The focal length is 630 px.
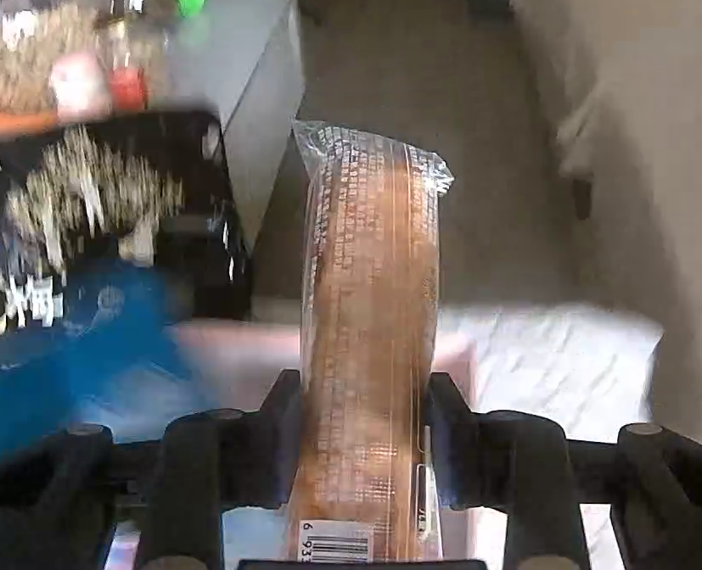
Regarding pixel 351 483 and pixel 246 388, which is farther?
pixel 246 388

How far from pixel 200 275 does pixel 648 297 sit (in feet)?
1.589

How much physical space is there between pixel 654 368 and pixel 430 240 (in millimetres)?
493

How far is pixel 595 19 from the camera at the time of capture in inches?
38.01

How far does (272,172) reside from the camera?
1.163 metres

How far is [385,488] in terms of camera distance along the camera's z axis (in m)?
0.116

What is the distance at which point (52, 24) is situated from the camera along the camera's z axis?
34.16 inches

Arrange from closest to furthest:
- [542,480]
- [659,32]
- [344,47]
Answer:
[542,480] → [659,32] → [344,47]

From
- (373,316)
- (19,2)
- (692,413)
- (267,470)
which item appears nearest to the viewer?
(267,470)

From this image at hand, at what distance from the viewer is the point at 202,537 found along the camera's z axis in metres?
0.065

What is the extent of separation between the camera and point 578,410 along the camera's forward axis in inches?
13.26

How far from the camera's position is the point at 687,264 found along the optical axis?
54.1 cm

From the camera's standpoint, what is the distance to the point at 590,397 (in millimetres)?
345

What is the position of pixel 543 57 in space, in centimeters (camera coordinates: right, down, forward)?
(42.6, -49.8, 128.6)

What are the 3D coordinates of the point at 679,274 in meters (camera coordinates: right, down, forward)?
(0.308, -0.006, 0.539)

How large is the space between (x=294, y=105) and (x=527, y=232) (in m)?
0.542

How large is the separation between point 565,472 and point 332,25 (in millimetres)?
2147

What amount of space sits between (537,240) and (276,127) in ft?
1.797

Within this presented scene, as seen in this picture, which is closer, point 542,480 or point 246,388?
point 542,480

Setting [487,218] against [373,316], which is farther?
[487,218]

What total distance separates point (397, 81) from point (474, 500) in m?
1.728

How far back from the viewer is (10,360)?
0.343 metres

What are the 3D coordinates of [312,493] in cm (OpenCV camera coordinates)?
(-0.7, 4.0, 11.6)
